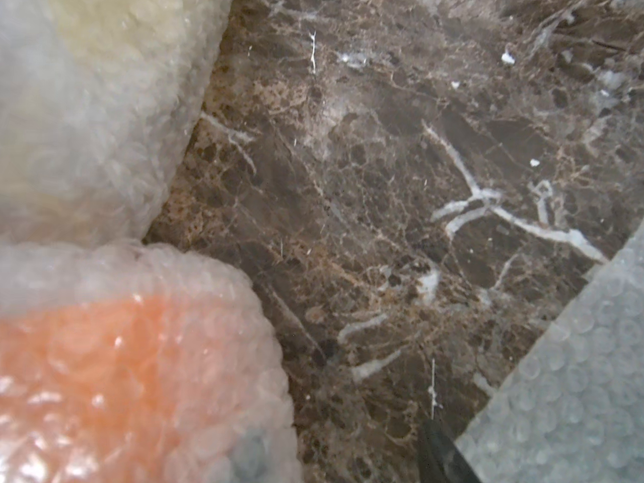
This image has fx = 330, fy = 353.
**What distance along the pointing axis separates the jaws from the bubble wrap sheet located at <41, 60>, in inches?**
2.0

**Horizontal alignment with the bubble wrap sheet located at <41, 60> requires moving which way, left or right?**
left

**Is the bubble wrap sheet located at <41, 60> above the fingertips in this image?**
yes

